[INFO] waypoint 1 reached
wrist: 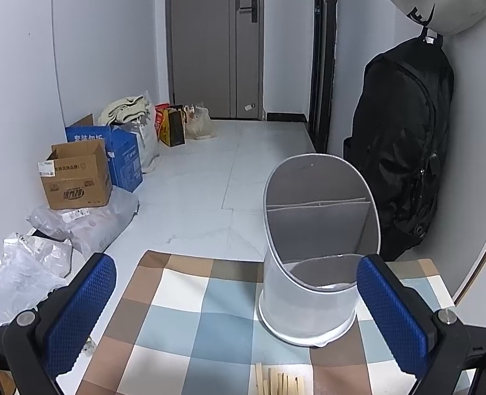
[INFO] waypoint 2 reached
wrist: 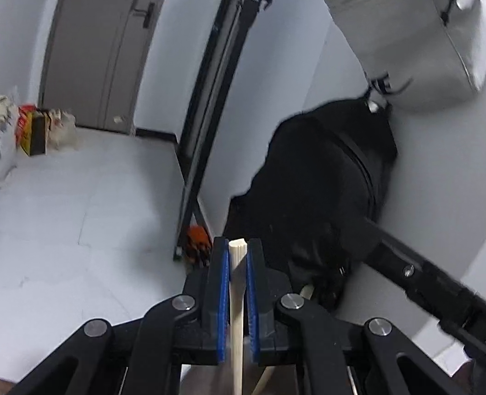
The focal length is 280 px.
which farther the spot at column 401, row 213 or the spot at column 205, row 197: the spot at column 205, row 197
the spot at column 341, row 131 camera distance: 37.0 cm
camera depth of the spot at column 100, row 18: 157.7 cm
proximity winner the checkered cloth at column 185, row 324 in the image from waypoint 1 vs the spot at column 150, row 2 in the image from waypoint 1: the checkered cloth at column 185, row 324 in the image from waypoint 1
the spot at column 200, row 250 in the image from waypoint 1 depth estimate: 100.2 cm
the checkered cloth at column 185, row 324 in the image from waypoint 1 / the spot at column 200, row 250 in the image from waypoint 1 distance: 71.7 cm
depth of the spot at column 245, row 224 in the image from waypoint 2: 51.2 cm
